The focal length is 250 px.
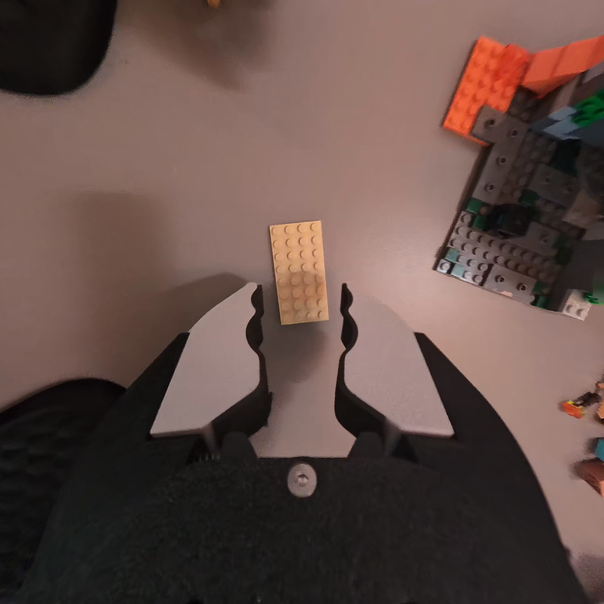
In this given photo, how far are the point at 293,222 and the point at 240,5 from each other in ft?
0.39

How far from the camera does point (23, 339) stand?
168 mm

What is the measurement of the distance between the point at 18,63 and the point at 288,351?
0.21 m

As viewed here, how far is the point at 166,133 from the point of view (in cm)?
15.0

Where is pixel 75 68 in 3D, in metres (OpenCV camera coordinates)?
(-0.120, -0.124, 0.135)

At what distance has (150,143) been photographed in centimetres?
15.0

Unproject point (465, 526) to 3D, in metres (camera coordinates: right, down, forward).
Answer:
(0.028, 0.039, 0.043)

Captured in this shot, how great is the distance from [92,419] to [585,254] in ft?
1.07

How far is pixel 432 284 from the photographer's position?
17.2cm

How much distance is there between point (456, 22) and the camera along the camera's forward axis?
0.14 metres

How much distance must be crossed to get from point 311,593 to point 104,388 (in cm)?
18.7

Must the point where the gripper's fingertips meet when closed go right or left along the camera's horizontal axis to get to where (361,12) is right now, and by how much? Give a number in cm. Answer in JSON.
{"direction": "right", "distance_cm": 3.4}

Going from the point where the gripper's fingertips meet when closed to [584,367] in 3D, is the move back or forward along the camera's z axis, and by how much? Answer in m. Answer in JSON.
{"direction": "forward", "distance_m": 0.042}

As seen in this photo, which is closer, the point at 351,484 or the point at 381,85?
the point at 351,484

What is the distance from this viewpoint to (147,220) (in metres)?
0.16

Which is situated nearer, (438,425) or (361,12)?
(438,425)

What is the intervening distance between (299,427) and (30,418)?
0.17 m

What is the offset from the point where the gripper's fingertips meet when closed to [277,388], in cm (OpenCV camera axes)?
(-1.7, 7.0, 3.7)

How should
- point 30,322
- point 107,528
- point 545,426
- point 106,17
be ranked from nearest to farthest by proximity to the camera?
point 107,528 → point 106,17 → point 30,322 → point 545,426

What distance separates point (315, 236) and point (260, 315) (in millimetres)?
65

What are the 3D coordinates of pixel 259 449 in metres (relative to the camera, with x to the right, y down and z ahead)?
(-0.031, 0.109, 0.188)

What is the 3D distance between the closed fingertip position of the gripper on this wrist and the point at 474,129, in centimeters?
13.8

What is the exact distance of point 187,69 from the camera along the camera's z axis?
144 mm

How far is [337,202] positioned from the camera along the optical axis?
161mm

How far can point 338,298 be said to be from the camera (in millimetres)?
172

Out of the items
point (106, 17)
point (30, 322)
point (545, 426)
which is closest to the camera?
point (106, 17)

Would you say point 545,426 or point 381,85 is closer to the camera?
point 381,85
